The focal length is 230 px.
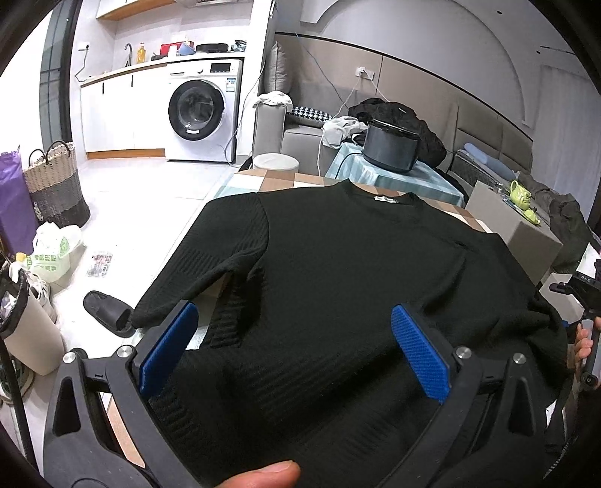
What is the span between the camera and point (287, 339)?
22.4 centimetres

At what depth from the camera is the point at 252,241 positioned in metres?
0.342

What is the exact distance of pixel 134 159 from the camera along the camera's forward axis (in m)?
1.957

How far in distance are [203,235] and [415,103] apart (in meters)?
2.885

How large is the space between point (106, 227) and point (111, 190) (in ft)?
1.897

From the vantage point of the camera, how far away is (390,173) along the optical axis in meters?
1.099

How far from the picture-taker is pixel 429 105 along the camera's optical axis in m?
2.106

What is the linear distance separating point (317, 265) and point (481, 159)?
2.746 m

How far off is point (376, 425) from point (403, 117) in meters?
2.211

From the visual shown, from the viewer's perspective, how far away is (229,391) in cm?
13.6

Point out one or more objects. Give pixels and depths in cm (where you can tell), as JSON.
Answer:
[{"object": "checked table", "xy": [262, 180], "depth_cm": 59.7}, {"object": "slipper", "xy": [107, 307], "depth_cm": 66.6}, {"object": "black ribbed sweater", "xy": [338, 285], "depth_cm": 30.4}, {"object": "dark cooker pot", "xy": [390, 148], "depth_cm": 105.9}, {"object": "basket", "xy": [56, 184]}, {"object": "washing machine", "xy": [198, 109], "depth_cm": 163.0}]

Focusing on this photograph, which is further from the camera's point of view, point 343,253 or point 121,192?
point 121,192

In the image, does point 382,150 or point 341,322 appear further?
point 382,150

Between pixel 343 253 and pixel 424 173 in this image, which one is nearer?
pixel 343 253

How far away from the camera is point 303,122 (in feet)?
5.844

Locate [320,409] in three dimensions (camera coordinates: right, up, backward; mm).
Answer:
(24, -140, -148)

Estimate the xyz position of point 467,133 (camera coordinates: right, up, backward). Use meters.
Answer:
(2.310, 1.363, -2.154)

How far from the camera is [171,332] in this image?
0.266ft
